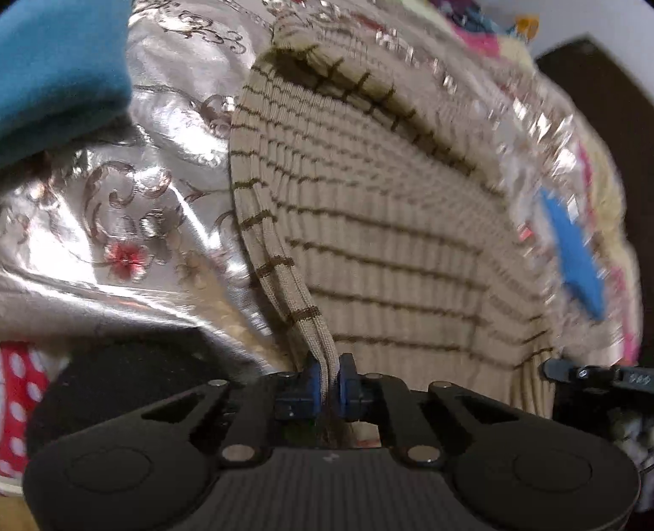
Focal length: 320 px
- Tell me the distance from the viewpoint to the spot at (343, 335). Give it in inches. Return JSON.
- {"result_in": 7.4}
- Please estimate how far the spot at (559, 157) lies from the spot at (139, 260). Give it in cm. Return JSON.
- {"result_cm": 102.2}
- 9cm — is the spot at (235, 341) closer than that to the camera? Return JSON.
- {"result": false}
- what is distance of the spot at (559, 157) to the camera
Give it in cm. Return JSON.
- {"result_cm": 71.3}
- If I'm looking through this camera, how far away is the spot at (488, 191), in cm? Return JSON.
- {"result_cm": 37.4}
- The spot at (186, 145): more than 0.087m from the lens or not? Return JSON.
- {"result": true}
